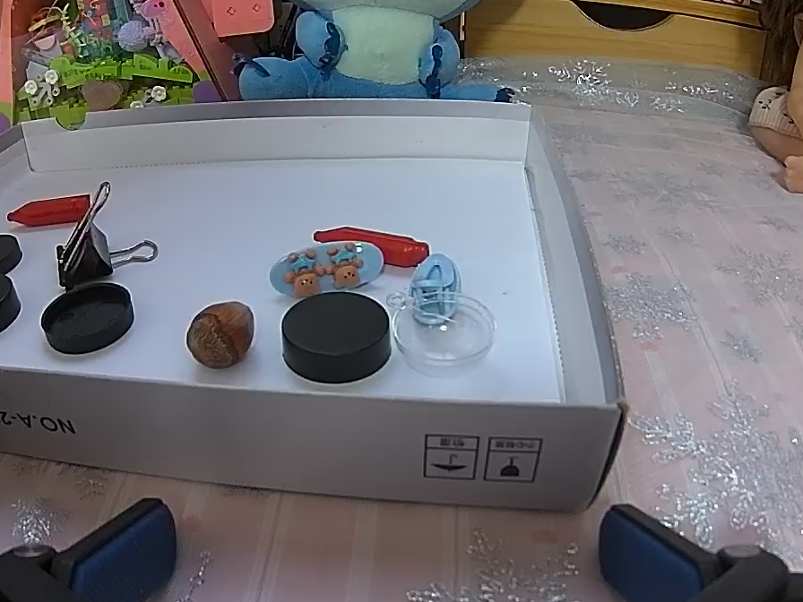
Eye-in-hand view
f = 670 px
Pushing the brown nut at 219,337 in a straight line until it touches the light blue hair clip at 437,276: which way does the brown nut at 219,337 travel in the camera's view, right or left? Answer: right
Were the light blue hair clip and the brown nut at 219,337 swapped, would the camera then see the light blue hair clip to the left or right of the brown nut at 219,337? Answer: left
